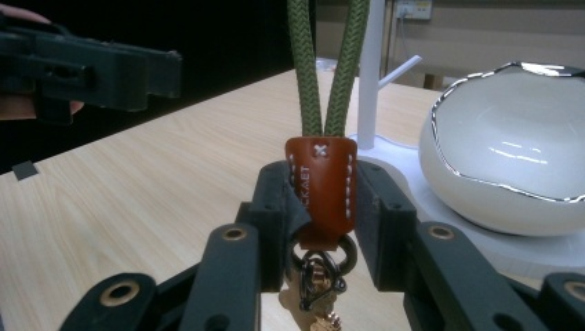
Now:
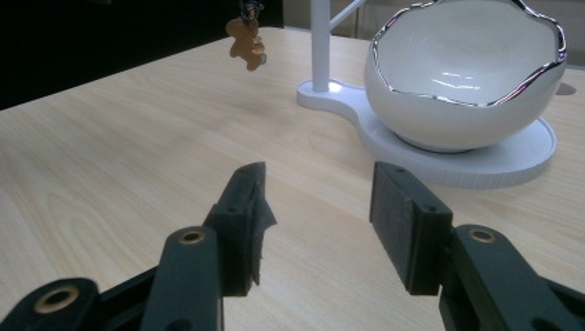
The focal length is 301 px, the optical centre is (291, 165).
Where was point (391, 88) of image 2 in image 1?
[454, 172]
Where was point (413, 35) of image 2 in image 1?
[471, 104]
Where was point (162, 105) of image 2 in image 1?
[204, 155]
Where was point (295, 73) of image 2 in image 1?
hidden
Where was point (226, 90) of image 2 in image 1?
[268, 140]
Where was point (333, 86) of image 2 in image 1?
[377, 142]
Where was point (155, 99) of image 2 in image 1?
[198, 148]
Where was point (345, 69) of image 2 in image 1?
[387, 120]
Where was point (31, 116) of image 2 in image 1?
[82, 162]
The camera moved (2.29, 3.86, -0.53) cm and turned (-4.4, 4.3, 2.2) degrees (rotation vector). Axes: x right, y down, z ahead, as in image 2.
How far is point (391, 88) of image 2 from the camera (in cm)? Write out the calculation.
Same point in image 1: (454, 172)
Lens distortion: small
With the camera's turn undone = (454, 172) rotated by (4.4, -4.3, -2.2) degrees = (426, 143)
Disparity in y = 143 - 88 = 55 px
Pixels from centre = 143 - 165 = -22 px
Depth = (focal length * move down - pixels from centre * move ahead) / disparity = (301 * 3.86 - (-22) * (-0.53)) / 55 = (1161.86 - 11.66) / 55 = 1150.2 / 55 = 20.9 cm
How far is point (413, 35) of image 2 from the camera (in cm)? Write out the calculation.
Same point in image 1: (471, 104)
Lens distortion: small
With the camera's turn undone = (471, 104) rotated by (4.4, -4.3, -2.2) degrees = (442, 76)
Disparity in y = 76 - 35 = 41 px
Pixels from centre = 76 - 165 = -89 px
Depth = (focal length * move down - pixels from centre * move ahead) / disparity = (301 * 3.86 - (-89) * (-0.53)) / 41 = (1161.86 - 47.17) / 41 = 1114.69 / 41 = 27.2 cm
